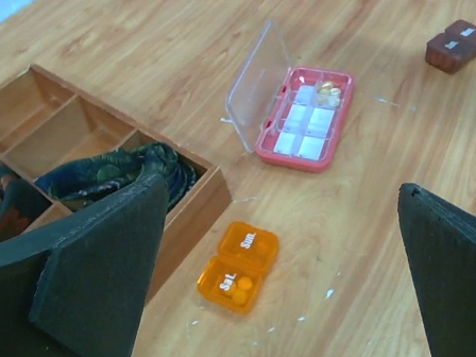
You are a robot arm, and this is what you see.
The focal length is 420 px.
How far should the end effector advance along its axis to be level with the wooden tray at (57, 124) in inches? Return JSON.
Answer: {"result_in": 6.4}
Where does the wooden tray at (57, 124) sit laterally compared with the fingertips in inches? Return JSON. Positive means right.
Answer: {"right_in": -8.0}
